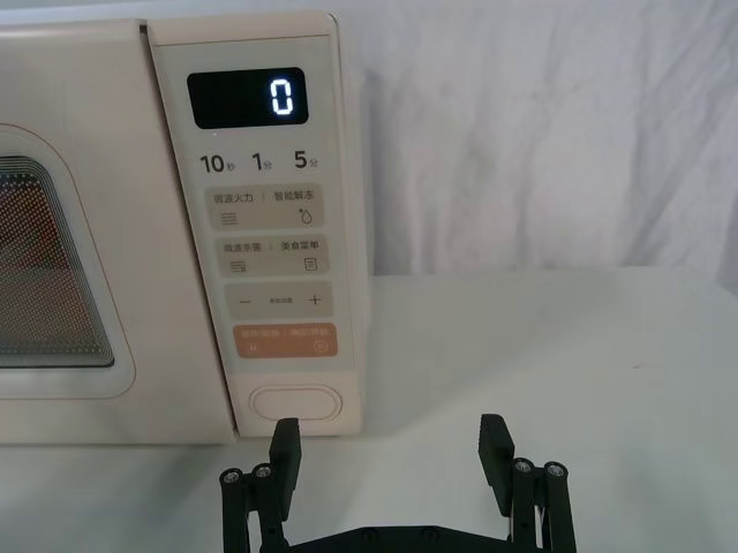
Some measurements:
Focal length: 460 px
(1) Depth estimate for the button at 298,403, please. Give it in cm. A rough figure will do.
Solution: About 28 centimeters.
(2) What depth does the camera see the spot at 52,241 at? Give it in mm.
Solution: About 240 millimeters.
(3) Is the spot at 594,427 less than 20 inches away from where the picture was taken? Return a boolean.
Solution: true
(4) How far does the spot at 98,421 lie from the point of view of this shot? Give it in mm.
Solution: It's about 296 millimeters away.
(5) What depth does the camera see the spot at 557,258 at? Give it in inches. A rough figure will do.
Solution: Roughly 24 inches from the viewpoint.
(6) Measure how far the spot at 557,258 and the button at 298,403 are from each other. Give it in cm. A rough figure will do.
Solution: I get 45 centimeters.
